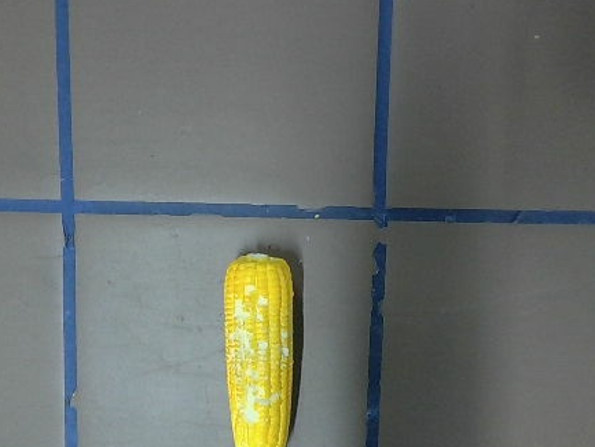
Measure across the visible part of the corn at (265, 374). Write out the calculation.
Real size ≈ 5.2 cm
Edges: (227, 374), (292, 374)
Size in the image = 292 - 227 = 65 px
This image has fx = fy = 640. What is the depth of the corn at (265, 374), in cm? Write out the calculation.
Depth = focal length × real size / size in the image = 640 × 5.2 / 65 = 51.2 cm
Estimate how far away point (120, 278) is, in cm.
55.4
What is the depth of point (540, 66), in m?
0.52
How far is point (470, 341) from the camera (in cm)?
55.0
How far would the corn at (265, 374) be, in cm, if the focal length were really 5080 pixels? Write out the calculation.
Depth = focal length × real size / size in the image = 5080 × 5.2 / 65 = 406.4 cm
